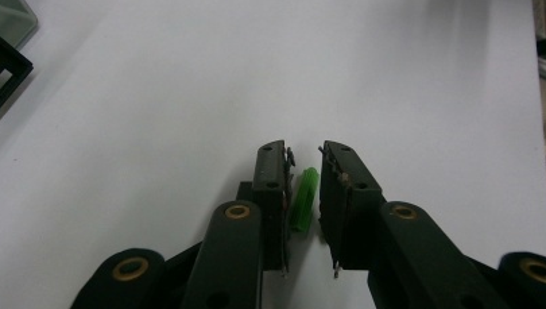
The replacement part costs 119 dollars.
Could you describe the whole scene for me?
A black two-fingered gripper reaches in from the bottom of the photo, with a small green object between its fingers. Beneath it is a plain whitish surface that fills most of the view. Parts of a grey-green item and a black item show at the upper left edge.
Which of these is closer to the viewer: point (116, 8) or point (55, 227)?
point (55, 227)
Could you estimate how far the green wall plug at (304, 200) is from the camera? Roughly is fine.
approx. 0.11m
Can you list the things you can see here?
Black gripper, small green object, whitish surface, partly visible items at the edges
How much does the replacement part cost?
The replacement part costs 119 dollars.
Estimate the real-world distance between the green wall plug at (304, 200) and point (208, 130). Roughly is fine.
approx. 0.05m
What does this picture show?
It shows a black robotic gripper with its two fingers on either side of a small green piece over a pale surface.
Need depth of point (57, 215) from the camera. Roughly is fine.
approx. 0.10m
